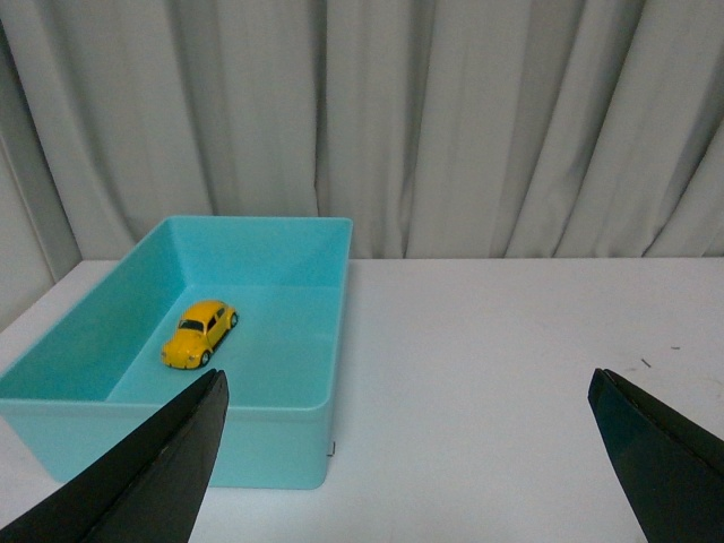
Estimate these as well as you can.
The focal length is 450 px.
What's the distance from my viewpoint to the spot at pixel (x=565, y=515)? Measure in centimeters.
Roughly 34.4 cm from the viewpoint.

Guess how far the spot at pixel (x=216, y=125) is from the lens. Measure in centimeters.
I'd estimate 56.5 cm.

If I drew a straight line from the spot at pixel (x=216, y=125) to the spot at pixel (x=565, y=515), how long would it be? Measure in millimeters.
That's roughly 551 mm.

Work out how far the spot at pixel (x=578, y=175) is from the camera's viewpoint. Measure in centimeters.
I'd estimate 61.3 cm.

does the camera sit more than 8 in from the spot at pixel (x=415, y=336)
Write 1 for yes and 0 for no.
1

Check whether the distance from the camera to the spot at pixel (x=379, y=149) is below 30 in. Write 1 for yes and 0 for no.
1

